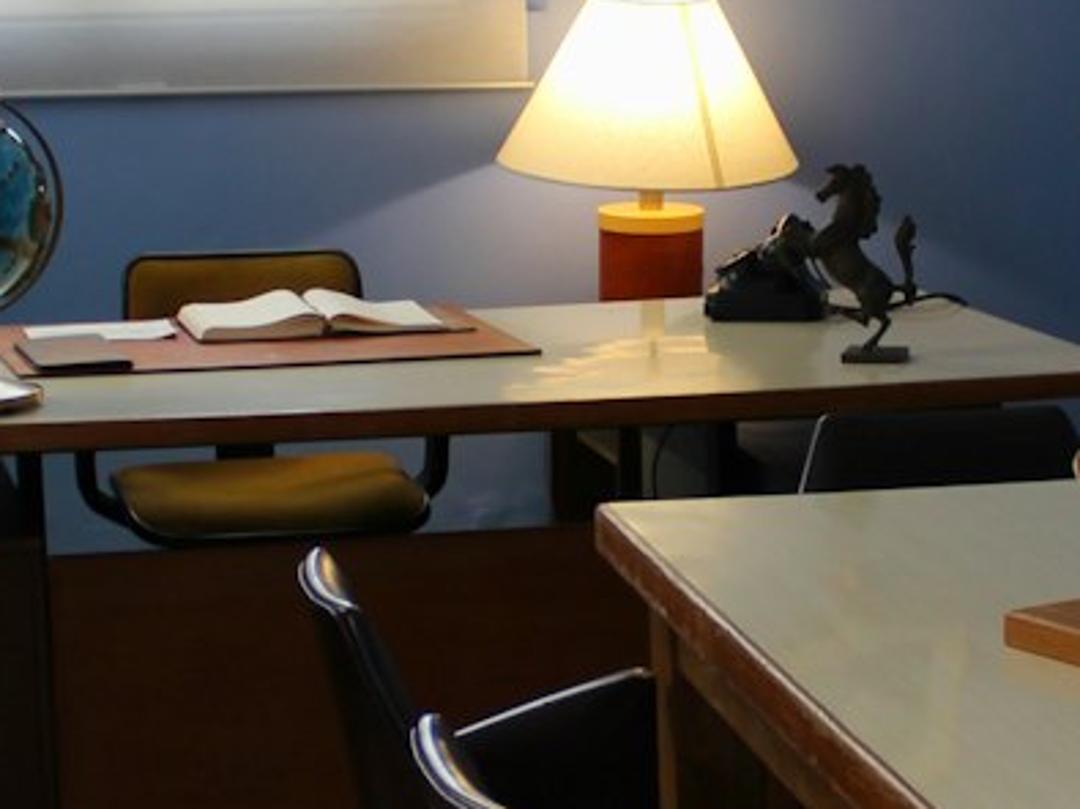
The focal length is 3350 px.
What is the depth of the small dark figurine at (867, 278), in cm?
452.0
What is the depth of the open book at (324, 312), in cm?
455.5
